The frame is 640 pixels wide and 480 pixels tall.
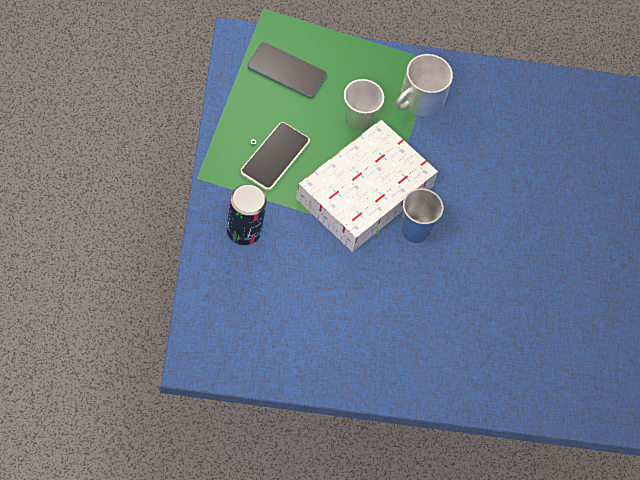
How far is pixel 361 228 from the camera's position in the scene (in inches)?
134.60

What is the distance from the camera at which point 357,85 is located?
11.684ft

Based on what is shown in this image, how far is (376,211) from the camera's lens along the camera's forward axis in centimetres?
344.0

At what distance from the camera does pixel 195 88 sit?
4325mm

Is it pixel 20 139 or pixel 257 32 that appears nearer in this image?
pixel 257 32

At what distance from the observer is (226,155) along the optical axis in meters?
3.531

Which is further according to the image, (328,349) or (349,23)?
(349,23)

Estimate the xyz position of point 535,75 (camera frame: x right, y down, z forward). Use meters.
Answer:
(0.435, -0.332, 3.705)

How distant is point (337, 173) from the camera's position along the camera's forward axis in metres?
3.472

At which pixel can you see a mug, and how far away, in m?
(425,85), 3.657 m

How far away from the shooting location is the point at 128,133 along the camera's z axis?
4.244m

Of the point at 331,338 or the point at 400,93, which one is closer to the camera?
the point at 331,338

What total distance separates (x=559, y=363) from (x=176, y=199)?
114.2 centimetres

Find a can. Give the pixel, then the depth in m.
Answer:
(246,214), 3.335 m

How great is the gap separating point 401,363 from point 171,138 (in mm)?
1121

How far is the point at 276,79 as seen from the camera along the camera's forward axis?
361.9 centimetres

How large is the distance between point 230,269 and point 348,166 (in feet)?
0.992

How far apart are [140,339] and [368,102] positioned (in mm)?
793

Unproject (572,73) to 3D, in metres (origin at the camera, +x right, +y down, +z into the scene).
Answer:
(0.512, -0.337, 3.717)
